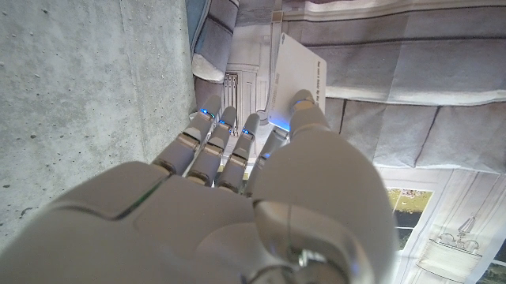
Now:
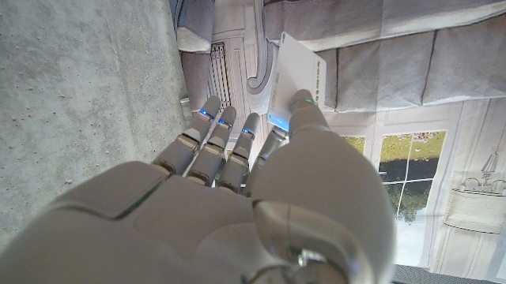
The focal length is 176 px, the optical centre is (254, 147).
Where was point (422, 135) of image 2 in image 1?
[410, 192]
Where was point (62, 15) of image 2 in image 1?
[90, 62]
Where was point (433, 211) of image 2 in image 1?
[409, 254]
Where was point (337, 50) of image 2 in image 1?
[344, 101]
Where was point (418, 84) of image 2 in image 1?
[414, 149]
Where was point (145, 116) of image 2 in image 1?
[157, 137]
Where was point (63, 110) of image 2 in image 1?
[87, 148]
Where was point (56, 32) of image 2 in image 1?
[84, 80]
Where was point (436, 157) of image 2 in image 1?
[419, 211]
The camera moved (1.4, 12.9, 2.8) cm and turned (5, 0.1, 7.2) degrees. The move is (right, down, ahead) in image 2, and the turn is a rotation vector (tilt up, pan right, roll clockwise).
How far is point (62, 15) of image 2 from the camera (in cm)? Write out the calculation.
Match in image 1: (90, 62)
Lens distortion: small, but non-square pixels can throw off triangulation
Estimated depth ≈ 29.1 cm
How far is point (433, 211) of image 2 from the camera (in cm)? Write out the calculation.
Match in image 1: (409, 254)
Lens distortion: small, but non-square pixels can throw off triangulation
Estimated depth ≈ 51.8 cm
